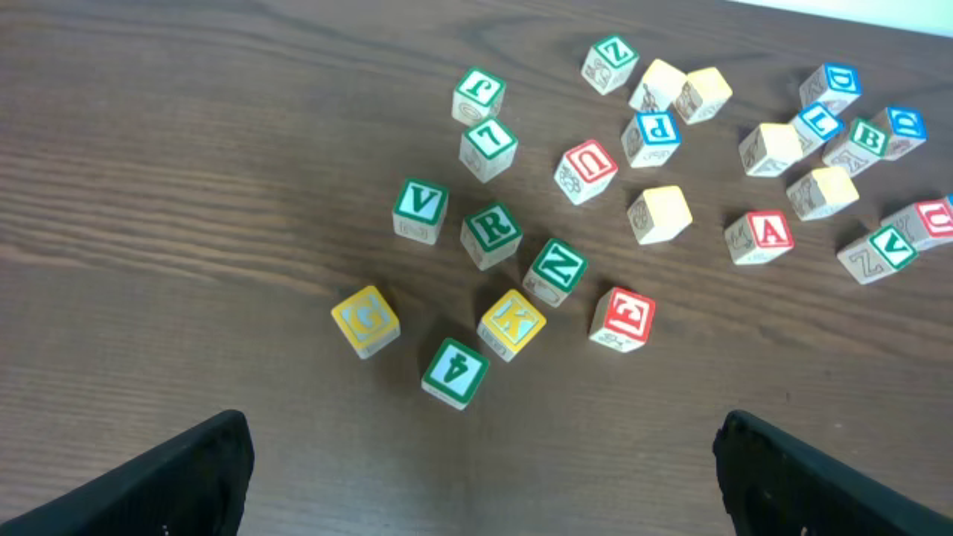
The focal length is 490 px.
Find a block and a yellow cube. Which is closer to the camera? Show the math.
Block: pixel (365, 317), depth ≈ 28.8 cm
Yellow cube: pixel (660, 215), depth ≈ 33.8 cm
Compare the depths: 28.8 < 33.8
Closer to the camera: block
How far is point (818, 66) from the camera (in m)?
0.457
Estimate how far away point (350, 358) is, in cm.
30.8
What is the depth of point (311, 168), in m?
0.354
